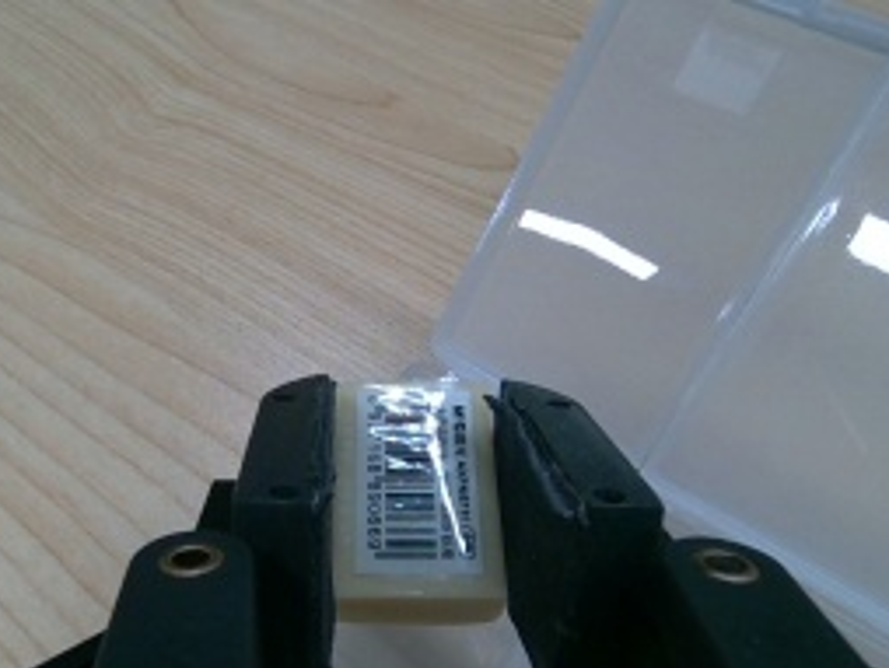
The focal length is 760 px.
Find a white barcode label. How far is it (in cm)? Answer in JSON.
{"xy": [418, 477], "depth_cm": 9.9}
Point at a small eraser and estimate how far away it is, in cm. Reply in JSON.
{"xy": [418, 526], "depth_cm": 9.5}
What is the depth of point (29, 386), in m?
0.163
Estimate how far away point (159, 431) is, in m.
0.156
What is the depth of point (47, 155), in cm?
20.6
